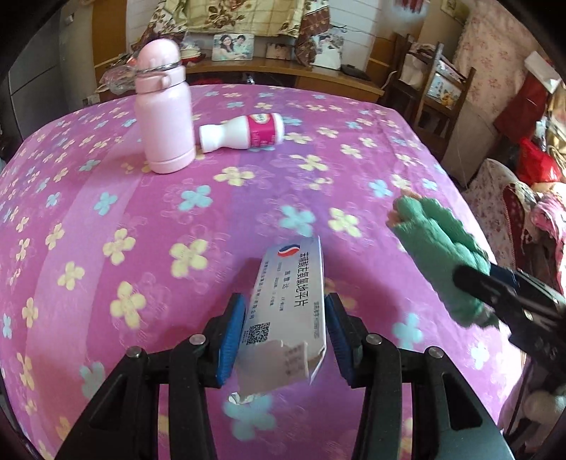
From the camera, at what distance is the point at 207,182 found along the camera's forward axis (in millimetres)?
238

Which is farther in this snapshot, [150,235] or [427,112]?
[427,112]

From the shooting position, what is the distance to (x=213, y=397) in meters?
0.120

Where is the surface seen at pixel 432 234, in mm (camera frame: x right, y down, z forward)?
(112, -6, 135)

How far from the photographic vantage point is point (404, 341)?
16.1 centimetres

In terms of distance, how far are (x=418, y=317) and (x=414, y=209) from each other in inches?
4.23

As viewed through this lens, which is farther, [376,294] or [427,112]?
[427,112]

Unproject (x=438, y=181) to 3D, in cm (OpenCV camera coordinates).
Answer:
(31.1, -12.2, 33.7)

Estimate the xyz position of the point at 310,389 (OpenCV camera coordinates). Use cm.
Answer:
(2.1, 10.8, 13.3)

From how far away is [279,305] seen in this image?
0.110 m

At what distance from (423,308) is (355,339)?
0.160 metres

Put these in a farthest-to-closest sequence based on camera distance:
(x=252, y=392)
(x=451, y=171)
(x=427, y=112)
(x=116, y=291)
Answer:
(x=451, y=171), (x=427, y=112), (x=116, y=291), (x=252, y=392)

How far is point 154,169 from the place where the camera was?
23.1 centimetres

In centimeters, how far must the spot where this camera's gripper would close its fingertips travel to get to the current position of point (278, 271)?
2.0

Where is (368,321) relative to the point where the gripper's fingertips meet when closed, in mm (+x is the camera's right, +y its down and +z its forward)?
(75, 33, 39)

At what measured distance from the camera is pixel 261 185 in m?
0.245

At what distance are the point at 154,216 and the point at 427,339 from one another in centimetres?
30.6

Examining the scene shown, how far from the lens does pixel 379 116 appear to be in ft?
1.592

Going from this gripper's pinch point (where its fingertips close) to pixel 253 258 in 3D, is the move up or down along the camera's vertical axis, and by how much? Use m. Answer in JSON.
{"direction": "up", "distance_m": 0.021}

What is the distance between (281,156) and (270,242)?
0.475 ft

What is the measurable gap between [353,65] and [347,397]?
5.788ft

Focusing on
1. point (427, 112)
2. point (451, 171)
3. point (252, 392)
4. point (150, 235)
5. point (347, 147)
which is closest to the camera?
point (252, 392)

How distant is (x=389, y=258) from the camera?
21.1 centimetres

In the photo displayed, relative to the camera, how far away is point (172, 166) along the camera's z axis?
231mm

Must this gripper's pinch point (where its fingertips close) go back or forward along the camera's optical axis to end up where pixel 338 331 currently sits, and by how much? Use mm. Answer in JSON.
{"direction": "back", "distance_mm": 45}

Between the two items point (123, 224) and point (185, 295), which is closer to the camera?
point (185, 295)

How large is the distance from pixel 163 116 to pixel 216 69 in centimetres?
113.2
